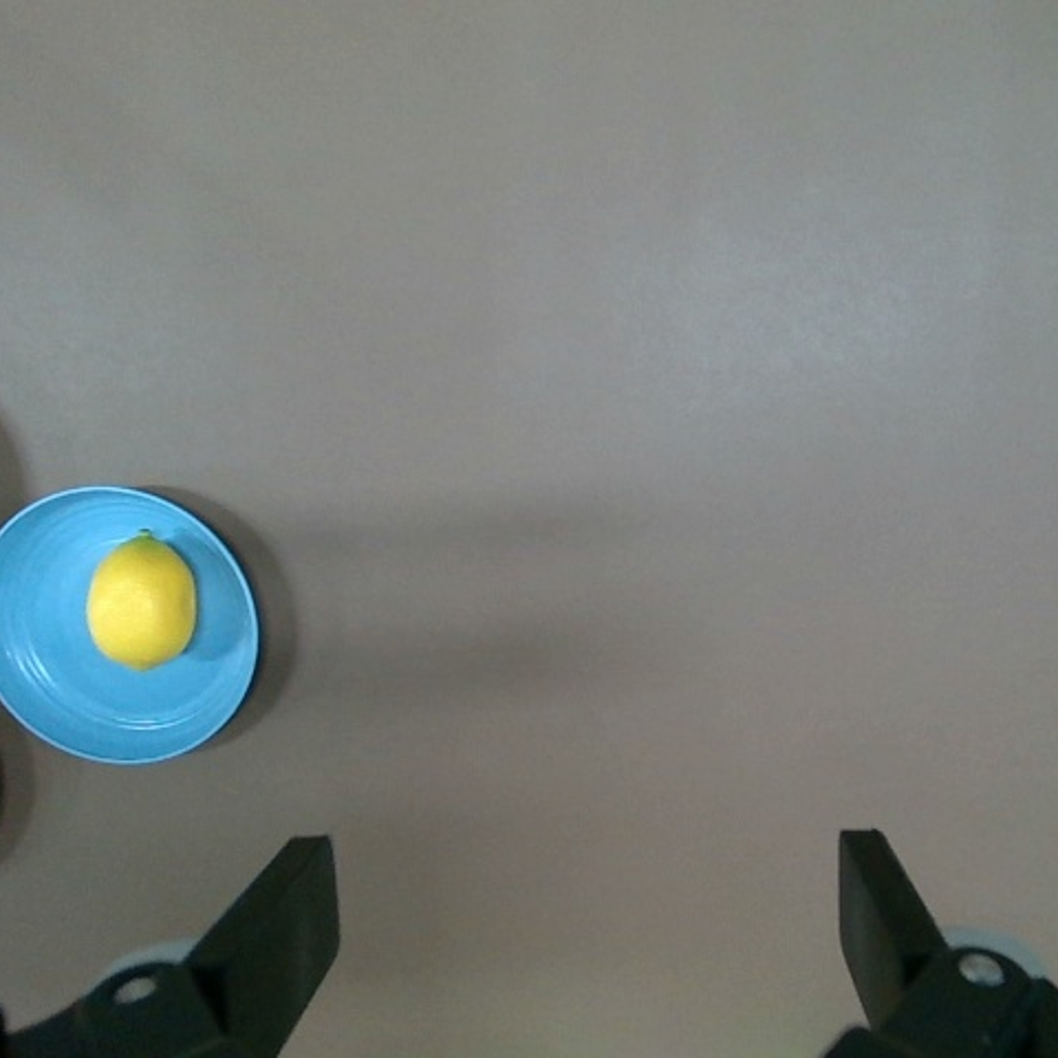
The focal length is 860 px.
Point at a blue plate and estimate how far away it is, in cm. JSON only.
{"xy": [100, 710], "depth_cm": 60.3}
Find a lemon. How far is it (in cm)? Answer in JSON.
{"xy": [144, 585], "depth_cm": 54.1}
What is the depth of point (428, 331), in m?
0.58
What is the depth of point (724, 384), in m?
0.58
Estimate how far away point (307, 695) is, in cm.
61.4
